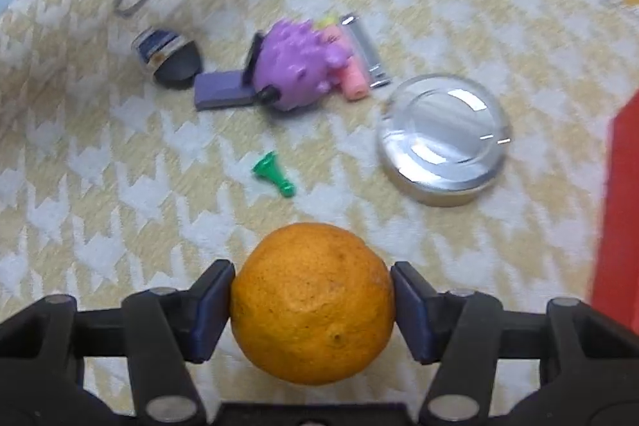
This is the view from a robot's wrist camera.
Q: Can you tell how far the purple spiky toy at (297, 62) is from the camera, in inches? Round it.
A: 10 in
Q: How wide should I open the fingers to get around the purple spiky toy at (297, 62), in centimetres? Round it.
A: 5 cm
